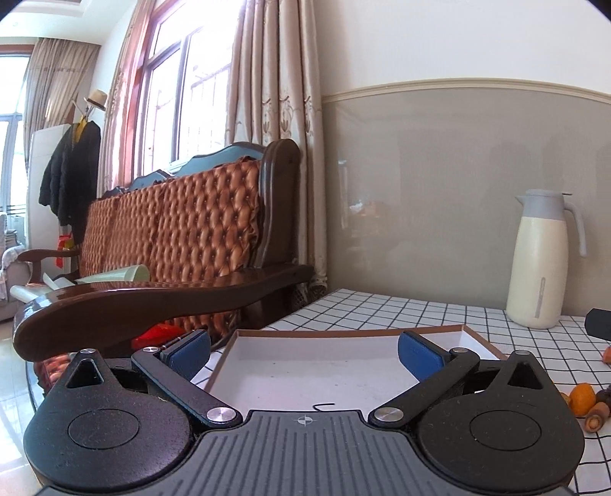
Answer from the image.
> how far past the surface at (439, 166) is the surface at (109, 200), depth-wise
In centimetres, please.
64.6 centimeters behind.
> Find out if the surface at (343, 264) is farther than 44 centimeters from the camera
yep
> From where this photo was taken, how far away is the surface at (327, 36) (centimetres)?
Close to 71.1 centimeters.
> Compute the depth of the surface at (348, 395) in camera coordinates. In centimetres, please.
Its depth is about 29.4 centimeters.
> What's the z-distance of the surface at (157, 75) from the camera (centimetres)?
I'd estimate 148.5 centimeters.
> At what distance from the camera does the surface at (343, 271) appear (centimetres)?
Somewhere near 78.4 centimeters.
